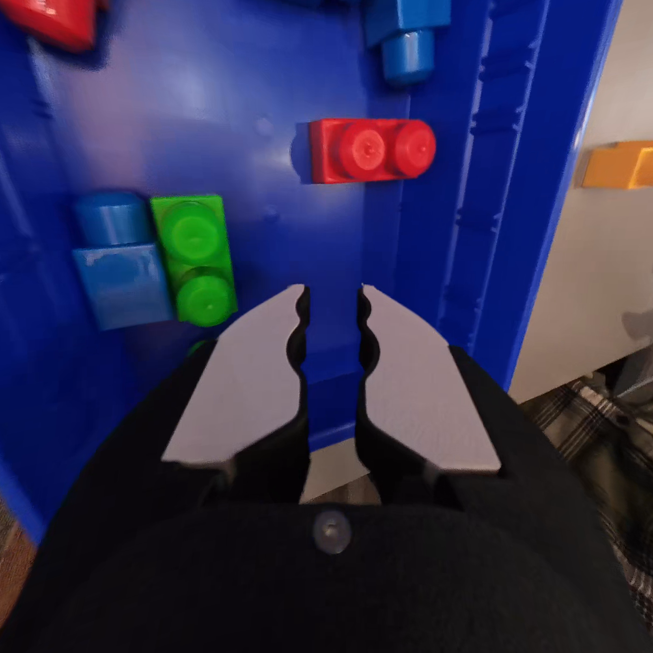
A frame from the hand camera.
> what's the real distance the point at (175, 345) to the point at (210, 209)
Around 9.2 cm, point to point.
> Give me the depth of the point at (456, 287).
Roughly 19.4 cm from the viewpoint.
> What distance separates the point at (573, 152) from the point at (568, 561)?
I get 14.9 cm.
